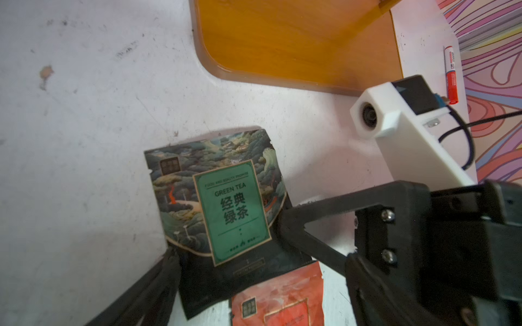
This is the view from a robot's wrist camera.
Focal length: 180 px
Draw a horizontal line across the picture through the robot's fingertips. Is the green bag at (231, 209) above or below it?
above
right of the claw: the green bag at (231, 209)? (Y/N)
N
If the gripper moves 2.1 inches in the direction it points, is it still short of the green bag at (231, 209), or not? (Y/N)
N
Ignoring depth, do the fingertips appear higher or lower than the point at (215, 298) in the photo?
higher
